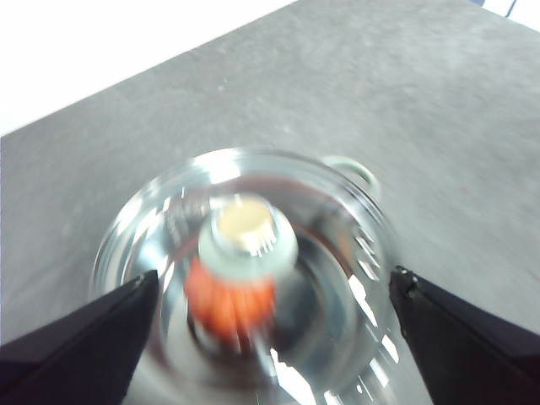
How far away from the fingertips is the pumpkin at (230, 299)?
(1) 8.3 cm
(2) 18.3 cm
2

